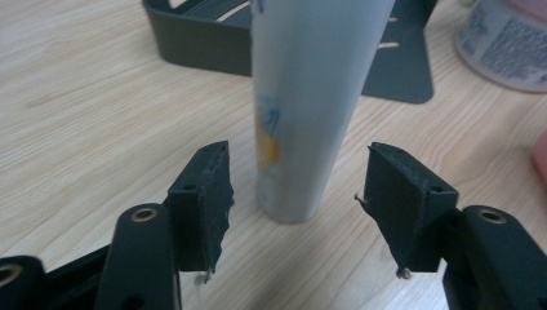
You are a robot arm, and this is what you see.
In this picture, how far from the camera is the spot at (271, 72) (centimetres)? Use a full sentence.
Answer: The distance from the camera to the spot at (271, 72) is 8.1 cm.
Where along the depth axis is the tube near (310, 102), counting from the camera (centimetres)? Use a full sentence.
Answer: Relative to the camera, the tube near (310, 102) sits at a depth of 8.4 cm.
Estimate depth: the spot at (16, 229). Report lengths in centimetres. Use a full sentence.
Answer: The distance from the camera to the spot at (16, 229) is 14.4 cm.
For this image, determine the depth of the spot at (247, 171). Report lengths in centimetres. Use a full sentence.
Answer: The spot at (247, 171) sits 16.7 cm from the camera.
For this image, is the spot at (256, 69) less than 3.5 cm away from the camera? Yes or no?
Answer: No.
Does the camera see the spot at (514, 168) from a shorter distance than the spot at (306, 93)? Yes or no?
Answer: No.
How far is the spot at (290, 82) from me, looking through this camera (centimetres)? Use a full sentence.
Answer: Measured from the camera, the spot at (290, 82) is 8.0 cm away.
